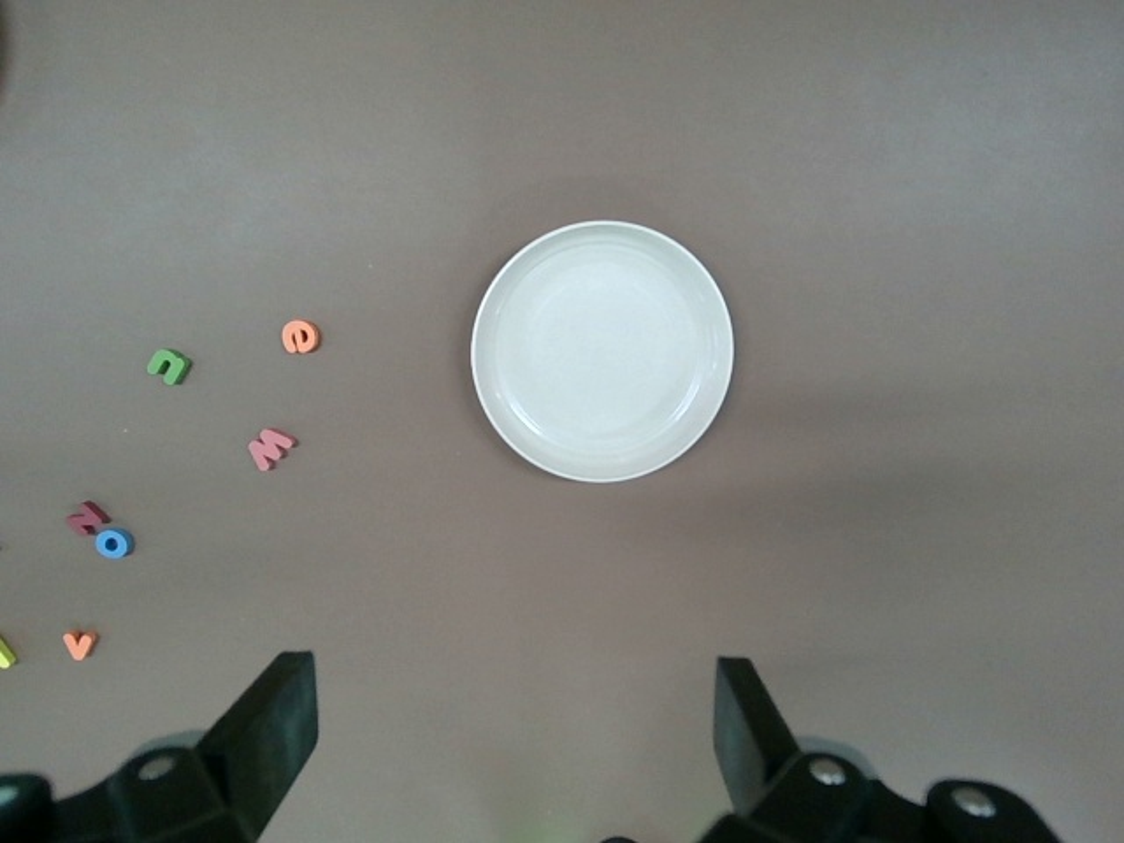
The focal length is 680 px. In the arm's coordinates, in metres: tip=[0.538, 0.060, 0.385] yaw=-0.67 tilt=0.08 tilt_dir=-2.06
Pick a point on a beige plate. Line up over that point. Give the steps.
Beige plate: pixel (603, 348)
Where the gripper would land: (540, 404)
Gap right in the image ≈ 0.051 m
Gap up in the image ≈ 0.044 m
Image right, in the arm's axes = (cos(yaw), sin(yaw)) = (cos(-0.67), sin(-0.67)) = (0.784, -0.621)
Image up, in the arm's axes = (-sin(yaw), cos(yaw)) = (0.621, 0.784)
Move = gap right · image right + gap up · image up = 0.051 · (0.784, -0.621) + 0.044 · (0.621, 0.784) = (0.067, 0.003) m
New position = tip + move = (0.538, 0.060) + (0.067, 0.003) = (0.605, 0.063) m
Length of the move = √(0.067² + 0.003²) = 0.067 m
Lined up before the move (within 0.02 m)? 0.067 ≥ 0.02, so no
